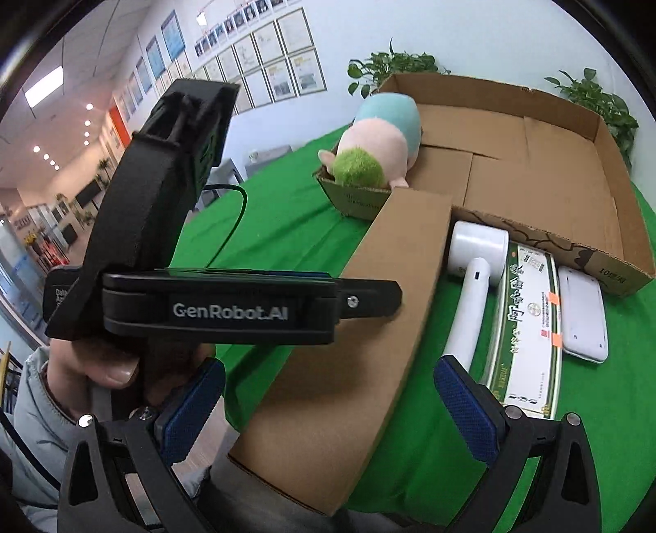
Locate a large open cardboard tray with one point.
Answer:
(533,173)

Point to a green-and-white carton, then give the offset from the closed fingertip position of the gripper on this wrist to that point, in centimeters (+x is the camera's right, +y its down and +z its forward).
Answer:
(529, 323), offset (18.0, -0.2, 4.3)

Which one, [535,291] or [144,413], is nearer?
[144,413]

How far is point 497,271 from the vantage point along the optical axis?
213 mm

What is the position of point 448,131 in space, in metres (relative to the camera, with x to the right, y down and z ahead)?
(0.225, -0.287, 0.369)

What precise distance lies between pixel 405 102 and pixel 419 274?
29.5cm

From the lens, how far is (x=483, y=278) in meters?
0.21

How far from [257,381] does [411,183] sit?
31.2 cm

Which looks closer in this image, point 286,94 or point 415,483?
point 415,483

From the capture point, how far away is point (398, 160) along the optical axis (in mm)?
295

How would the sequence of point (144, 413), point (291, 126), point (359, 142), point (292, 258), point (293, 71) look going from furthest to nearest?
1. point (291, 126)
2. point (293, 71)
3. point (292, 258)
4. point (359, 142)
5. point (144, 413)

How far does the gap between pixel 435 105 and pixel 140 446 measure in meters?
0.66

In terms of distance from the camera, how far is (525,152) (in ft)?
1.01

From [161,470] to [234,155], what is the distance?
2.78 metres

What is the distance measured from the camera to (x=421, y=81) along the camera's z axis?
38.7cm

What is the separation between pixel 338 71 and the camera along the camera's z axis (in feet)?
3.69

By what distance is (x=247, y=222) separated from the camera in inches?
17.23

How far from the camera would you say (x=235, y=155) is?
88.37 inches

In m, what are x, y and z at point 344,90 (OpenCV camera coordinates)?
(0.098, -1.206, 1.223)

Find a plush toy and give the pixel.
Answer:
(381, 148)
